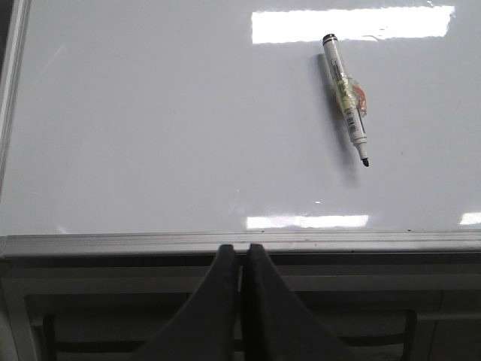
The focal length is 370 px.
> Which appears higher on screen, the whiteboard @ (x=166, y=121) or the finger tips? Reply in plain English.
In the frame, the whiteboard @ (x=166, y=121) appears higher than the finger tips.
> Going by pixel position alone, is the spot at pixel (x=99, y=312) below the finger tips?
Yes.
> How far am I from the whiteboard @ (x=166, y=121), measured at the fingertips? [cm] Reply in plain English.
Measured at the fingertips, my distance to the whiteboard @ (x=166, y=121) is 26.9cm.
